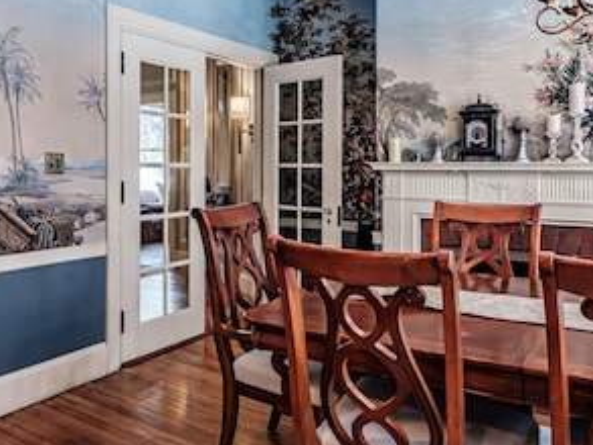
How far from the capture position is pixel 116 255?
3378 millimetres

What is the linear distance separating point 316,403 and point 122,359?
6.46 ft

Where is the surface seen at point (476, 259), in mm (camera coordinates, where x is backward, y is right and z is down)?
(-2565, 803, 158)

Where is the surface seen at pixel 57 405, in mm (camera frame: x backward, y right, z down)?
(-2943, -1226, 927)

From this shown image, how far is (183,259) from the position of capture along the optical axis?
398cm

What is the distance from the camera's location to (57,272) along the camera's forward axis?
3.06 meters

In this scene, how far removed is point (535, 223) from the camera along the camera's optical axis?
2484 mm

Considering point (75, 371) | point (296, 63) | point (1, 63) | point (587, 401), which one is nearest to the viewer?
point (587, 401)

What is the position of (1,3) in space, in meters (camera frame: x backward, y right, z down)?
(-2.66, -1.45, -1.08)

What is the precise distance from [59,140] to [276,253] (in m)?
2.06

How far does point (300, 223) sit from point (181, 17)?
5.96 feet

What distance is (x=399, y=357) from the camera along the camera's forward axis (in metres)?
1.37

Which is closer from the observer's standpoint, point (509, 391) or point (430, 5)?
point (509, 391)

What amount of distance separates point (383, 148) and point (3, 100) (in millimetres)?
2416

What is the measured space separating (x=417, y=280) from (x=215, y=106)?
14.8ft

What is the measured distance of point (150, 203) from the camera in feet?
12.1

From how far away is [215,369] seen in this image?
3.50 m

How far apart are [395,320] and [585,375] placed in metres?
0.46

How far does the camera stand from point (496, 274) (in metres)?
2.67

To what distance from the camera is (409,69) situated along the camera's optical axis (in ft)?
12.6

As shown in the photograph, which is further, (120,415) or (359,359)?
(120,415)

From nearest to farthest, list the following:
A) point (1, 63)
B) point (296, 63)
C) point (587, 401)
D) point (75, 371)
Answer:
1. point (587, 401)
2. point (1, 63)
3. point (75, 371)
4. point (296, 63)
